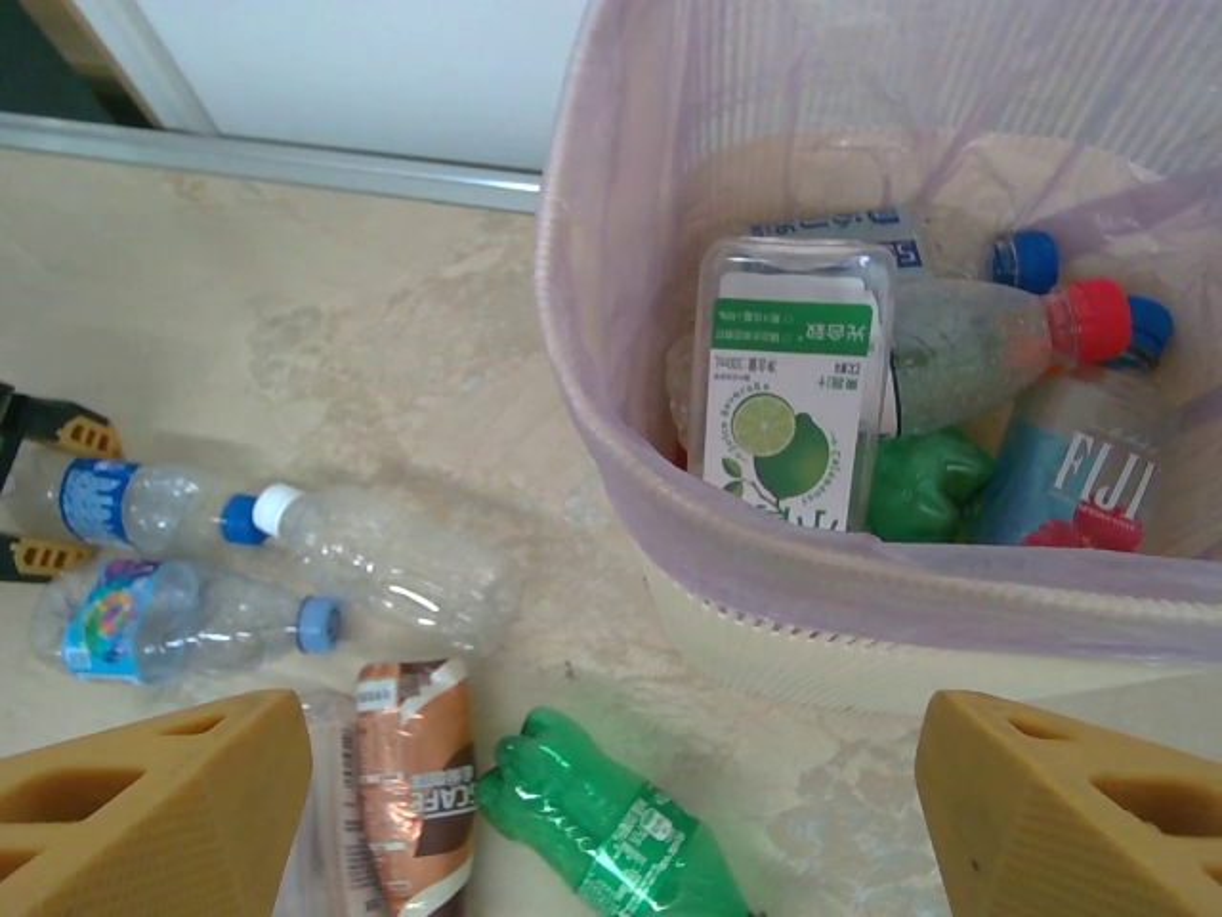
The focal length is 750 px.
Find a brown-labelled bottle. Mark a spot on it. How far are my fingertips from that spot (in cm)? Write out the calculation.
Where the fingertips would meet: at (612, 725), depth ≈ 9.4 cm
Brown-labelled bottle: at (411, 774), depth ≈ 35.7 cm
Forward = object depth - fingertip depth = 35.7 - 9.4 = 26.3 cm
Right of the fingertips ≈ -9.4 cm
Down from the fingertips ≈ 11.9 cm
Total distance = √(forward² + right² + down²) = √(26.3² + (-9.4)² + 11.9²) = 30.4 cm
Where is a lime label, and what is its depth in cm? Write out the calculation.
Location: (793, 402)
Edges: (709, 383), (862, 407)
Span in the image = √((862 - 709)² + (407 - 383)²) = 155 px
Physical span ≈ 5.2 cm
Distance = focal length × physical span / span in the image = 750 × 5.2 / 155 = 25.2 cm
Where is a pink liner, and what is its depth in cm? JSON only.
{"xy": [573, 287], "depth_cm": 17.6}
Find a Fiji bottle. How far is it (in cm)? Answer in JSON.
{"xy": [1089, 488], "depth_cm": 28.6}
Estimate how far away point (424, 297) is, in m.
0.558
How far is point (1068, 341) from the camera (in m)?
0.291
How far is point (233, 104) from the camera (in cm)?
71.1
